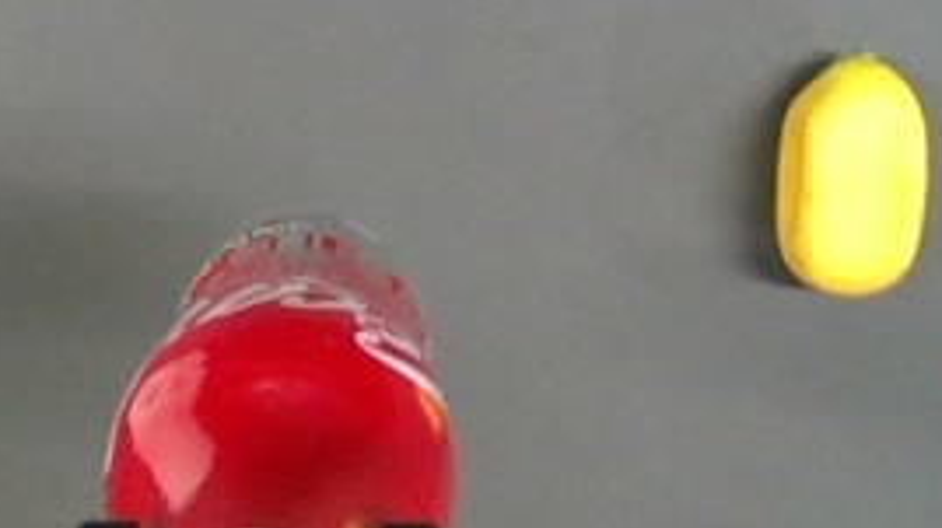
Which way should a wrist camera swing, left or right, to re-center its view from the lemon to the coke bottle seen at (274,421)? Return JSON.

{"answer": "left"}

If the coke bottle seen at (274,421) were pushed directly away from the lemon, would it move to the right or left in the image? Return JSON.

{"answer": "left"}

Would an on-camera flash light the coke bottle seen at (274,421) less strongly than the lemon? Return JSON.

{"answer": "no"}

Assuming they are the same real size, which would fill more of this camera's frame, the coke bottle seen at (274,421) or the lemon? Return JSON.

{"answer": "the coke bottle"}

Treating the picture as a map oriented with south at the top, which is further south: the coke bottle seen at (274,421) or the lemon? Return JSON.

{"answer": "the lemon"}

